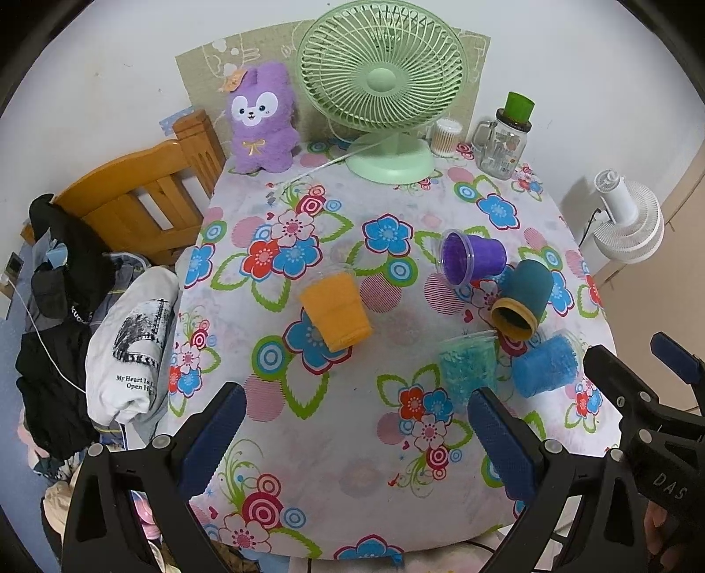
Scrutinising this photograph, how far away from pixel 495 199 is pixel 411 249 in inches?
8.73

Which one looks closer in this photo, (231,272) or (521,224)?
(231,272)

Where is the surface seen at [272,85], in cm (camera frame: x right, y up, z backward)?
(-14.5, 38.8, -34.0)

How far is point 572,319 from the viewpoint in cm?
33.2

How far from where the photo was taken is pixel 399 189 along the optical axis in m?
0.440

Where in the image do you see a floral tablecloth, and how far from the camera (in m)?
[353,441], 0.281 m

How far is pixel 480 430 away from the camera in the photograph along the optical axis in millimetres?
96

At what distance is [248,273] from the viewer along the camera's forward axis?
0.375 m

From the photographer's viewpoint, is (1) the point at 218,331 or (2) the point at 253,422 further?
(1) the point at 218,331

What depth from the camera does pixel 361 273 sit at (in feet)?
1.209

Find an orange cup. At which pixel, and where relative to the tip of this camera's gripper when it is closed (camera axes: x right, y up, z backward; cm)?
(336, 311), offset (-2.0, 3.0, -16.0)

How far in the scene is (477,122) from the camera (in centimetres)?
47.0

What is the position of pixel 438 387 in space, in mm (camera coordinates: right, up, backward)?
(99, -96, -303)

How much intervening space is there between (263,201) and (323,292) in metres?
0.260

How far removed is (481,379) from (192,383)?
1.163ft

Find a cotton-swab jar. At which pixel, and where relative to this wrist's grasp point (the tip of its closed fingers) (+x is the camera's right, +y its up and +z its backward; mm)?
(446, 137), offset (183, 374, -312)

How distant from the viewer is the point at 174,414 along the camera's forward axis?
286 millimetres

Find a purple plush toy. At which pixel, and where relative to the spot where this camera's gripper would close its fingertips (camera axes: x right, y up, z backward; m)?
(262, 119), offset (-0.162, 0.365, -0.242)

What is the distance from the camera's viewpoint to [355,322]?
11.53 inches

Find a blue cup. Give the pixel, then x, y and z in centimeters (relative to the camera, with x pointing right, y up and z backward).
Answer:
(547, 364), at (22.3, -6.6, -25.3)

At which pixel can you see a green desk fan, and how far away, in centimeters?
(384,88), 24.8 centimeters

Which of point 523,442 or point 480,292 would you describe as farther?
point 480,292

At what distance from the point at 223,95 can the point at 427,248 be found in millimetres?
503
